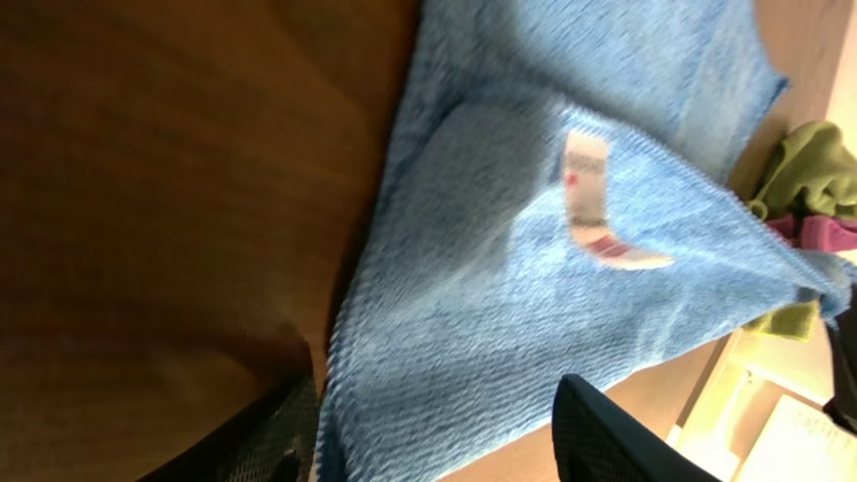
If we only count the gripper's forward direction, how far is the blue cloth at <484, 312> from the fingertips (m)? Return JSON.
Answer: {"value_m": 0.033}
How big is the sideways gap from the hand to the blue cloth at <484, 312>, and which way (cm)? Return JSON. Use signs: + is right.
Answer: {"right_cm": 1.6}
